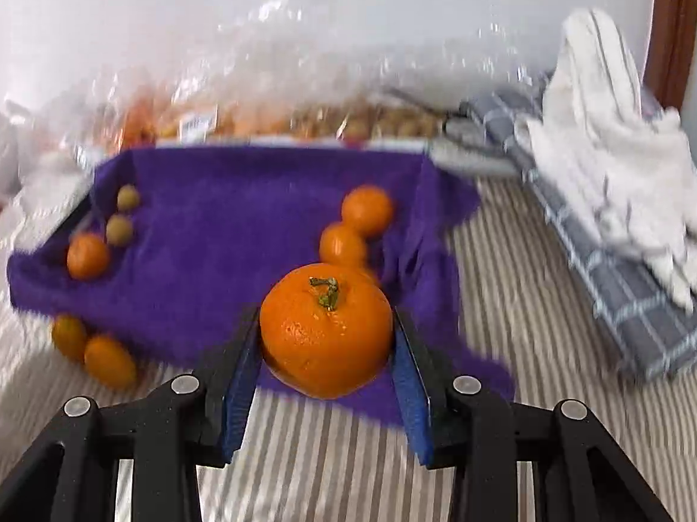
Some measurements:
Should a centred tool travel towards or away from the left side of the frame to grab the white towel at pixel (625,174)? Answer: away from
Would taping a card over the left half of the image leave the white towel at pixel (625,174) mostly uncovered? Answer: yes
